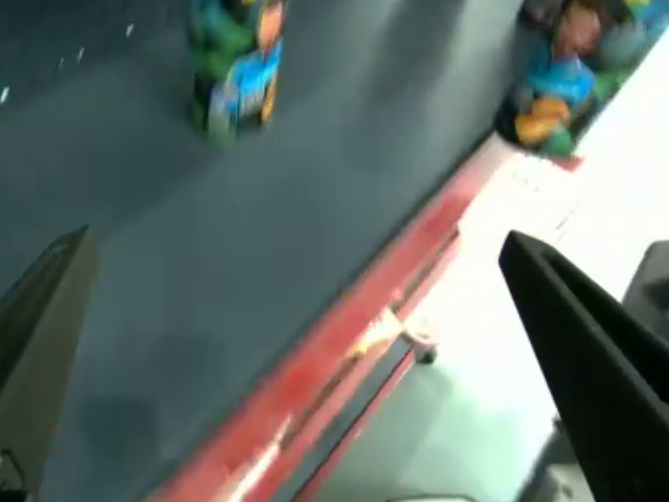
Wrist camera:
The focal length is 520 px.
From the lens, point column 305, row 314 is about 31.5 centimetres away.
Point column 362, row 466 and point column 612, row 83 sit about 99.9 centimetres from each other.
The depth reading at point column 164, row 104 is 41.0 centimetres.
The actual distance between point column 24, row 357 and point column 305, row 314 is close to 23.8 centimetres.
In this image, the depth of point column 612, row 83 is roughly 37.9 centimetres.
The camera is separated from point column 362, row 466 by 117.3 centimetres.
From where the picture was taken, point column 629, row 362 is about 9.5 centimetres away.
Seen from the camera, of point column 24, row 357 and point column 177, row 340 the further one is point column 177, row 340.
